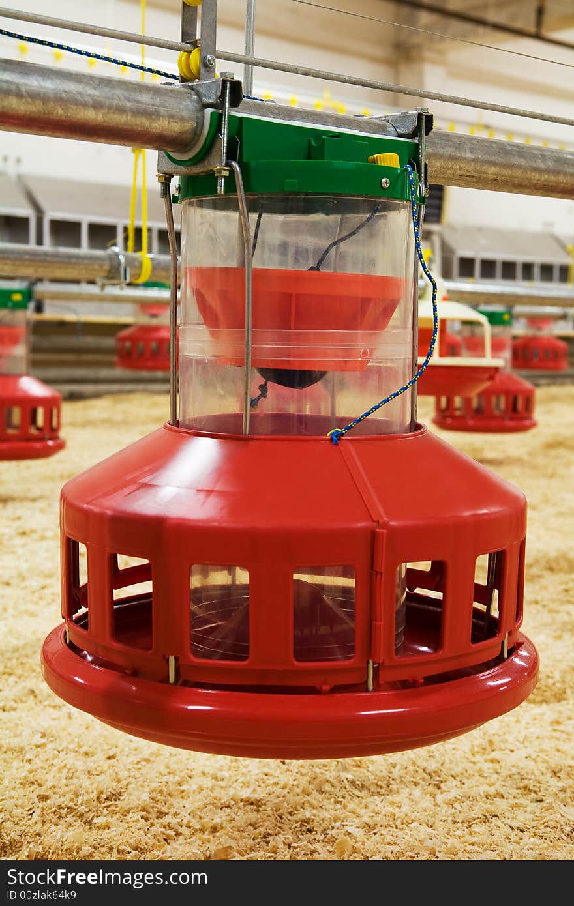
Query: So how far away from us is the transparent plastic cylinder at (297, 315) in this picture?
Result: 105.7 cm
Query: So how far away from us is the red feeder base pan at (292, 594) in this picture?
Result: 96.9 cm
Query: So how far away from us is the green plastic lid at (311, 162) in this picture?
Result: 102.2 cm
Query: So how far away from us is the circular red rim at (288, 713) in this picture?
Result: 96.5 cm
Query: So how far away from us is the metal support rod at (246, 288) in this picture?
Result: 102.2 cm
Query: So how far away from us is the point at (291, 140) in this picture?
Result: 103.5 cm
